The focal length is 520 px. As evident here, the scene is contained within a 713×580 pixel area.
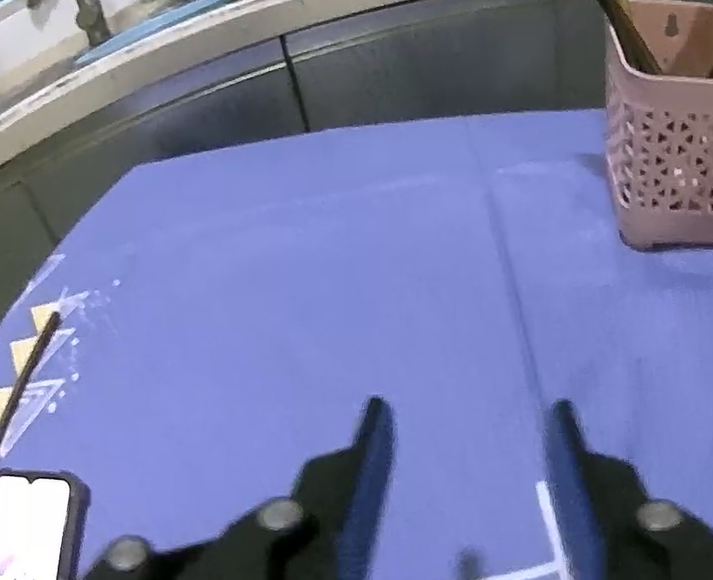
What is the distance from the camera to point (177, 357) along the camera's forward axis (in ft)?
0.936

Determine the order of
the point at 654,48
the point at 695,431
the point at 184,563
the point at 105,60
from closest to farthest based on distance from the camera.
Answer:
the point at 184,563, the point at 695,431, the point at 654,48, the point at 105,60

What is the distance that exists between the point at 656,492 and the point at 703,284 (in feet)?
0.404

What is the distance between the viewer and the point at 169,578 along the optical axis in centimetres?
7.4

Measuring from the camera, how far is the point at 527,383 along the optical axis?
0.715 ft

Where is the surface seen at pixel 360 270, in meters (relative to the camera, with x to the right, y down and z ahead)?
(0.002, -0.011, 0.300)

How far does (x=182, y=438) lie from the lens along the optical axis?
0.244 m

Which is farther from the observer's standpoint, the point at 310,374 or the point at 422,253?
the point at 422,253

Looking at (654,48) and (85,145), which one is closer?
(654,48)

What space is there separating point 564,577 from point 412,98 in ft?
2.012

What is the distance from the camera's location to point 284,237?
34.4 centimetres

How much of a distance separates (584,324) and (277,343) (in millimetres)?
157

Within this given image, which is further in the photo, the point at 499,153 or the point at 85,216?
the point at 85,216

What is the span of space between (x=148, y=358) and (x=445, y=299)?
0.576 ft

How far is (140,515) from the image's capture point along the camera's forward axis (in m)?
0.218

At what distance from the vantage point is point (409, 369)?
9.45 inches

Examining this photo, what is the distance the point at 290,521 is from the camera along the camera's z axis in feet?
0.262

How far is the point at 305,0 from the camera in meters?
0.548

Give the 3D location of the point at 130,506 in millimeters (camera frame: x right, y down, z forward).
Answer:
(-114, 101, 222)

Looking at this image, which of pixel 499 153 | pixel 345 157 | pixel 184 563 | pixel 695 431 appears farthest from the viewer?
pixel 345 157

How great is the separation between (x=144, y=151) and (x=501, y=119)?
43.8 cm

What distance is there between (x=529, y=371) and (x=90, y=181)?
0.600m

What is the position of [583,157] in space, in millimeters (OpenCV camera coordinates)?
(157, -95, 335)
